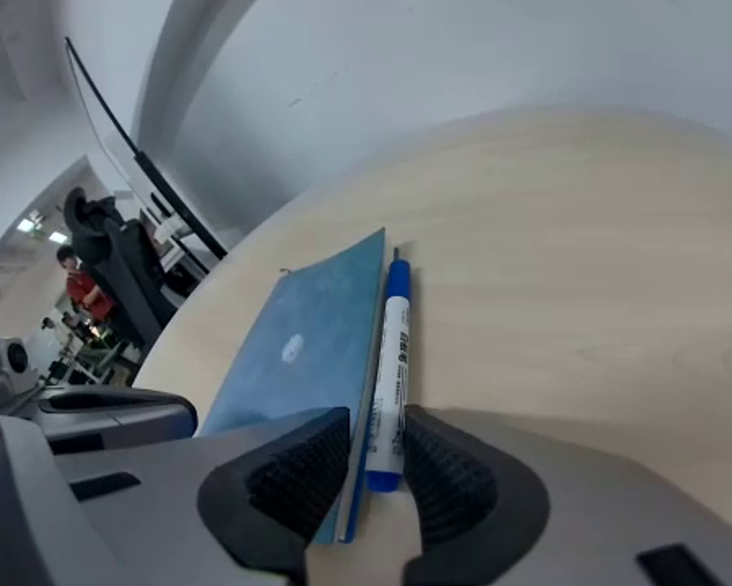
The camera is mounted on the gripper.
Along the viewing direction, how far away is the blue notebook at (293, 339)? Use centimeters. -> about 18.9 centimetres
Kindly provide the distance between the blue notebook at (293, 339) and the pen at (392, 355). Use centimeters. -> about 9.1 centimetres
How far off is the pen at (392, 355) from whoever took this picture? Use centimeters. -> about 13.4 centimetres
Camera distance of point (288, 311)? Use centimeters. -> about 22.2 centimetres
checking depth order, point (251, 194) or point (433, 363) nearer the camera? -> point (433, 363)
What is the distance between the camera and point (241, 404)? Use centimeters. -> about 16.7 centimetres
Could you tell me how far apart point (288, 311) and point (251, 194) really are? Use centimeters. -> about 127.3 centimetres
Distance from camera: which is greater, point (212, 220) or point (440, 352)? -> point (212, 220)
